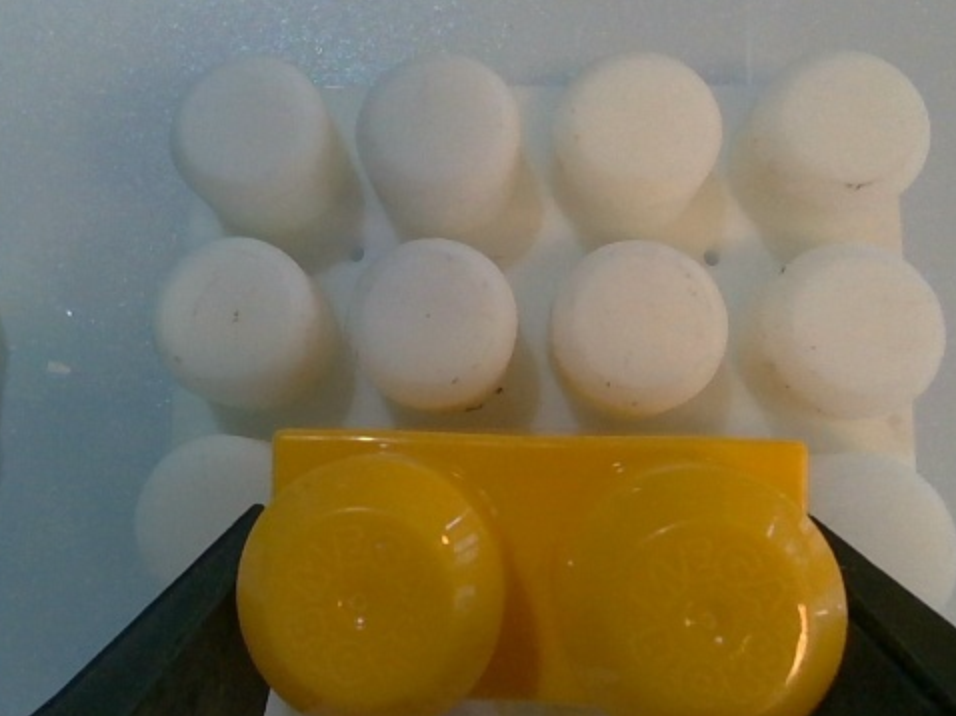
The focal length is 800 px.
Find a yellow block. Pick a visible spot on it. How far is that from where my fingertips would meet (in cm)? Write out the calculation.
Where the fingertips would meet: pixel (518, 534), depth ≈ 10.2 cm
Yellow block: pixel (643, 577), depth ≈ 6.9 cm
Ahead = object depth - fingertip depth = 6.9 - 10.2 = -3.3 cm
Right of the fingertips ≈ 0.8 cm
Down from the fingertips ≈ -0.3 cm
Straight-line distance = √(ahead² + right² + down²) = √((-3.3)² + 0.8² + (-0.3)²) = 3.4 cm
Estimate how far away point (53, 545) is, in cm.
15.1
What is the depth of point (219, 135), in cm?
12.9
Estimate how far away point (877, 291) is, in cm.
11.7
